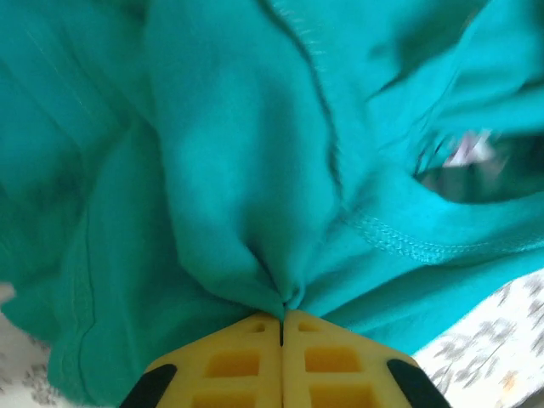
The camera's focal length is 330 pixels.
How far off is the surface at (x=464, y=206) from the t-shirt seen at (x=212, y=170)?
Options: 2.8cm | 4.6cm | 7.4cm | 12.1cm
12.1cm
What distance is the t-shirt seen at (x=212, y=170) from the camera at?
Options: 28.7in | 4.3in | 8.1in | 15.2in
4.3in
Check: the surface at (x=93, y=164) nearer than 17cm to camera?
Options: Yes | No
Yes
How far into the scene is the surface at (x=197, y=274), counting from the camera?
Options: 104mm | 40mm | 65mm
104mm
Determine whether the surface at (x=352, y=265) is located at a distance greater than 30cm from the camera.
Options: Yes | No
No
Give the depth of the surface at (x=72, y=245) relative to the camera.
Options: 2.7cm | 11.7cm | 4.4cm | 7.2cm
11.7cm
